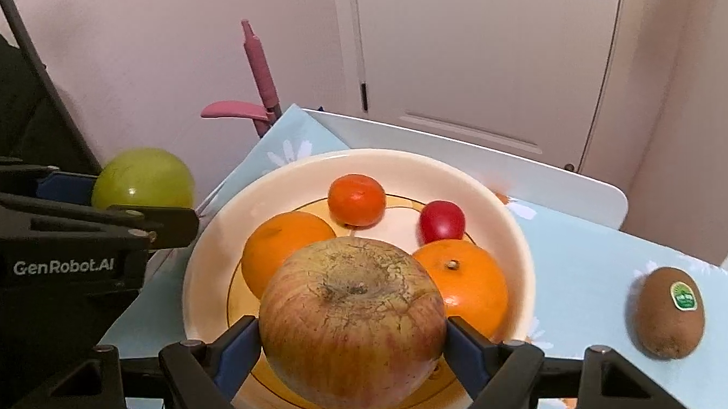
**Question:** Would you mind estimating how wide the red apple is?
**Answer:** 60 mm.

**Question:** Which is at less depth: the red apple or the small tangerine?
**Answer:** The red apple.

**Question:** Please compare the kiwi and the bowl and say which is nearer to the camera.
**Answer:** The kiwi.

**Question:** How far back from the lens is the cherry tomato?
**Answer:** 246 mm.

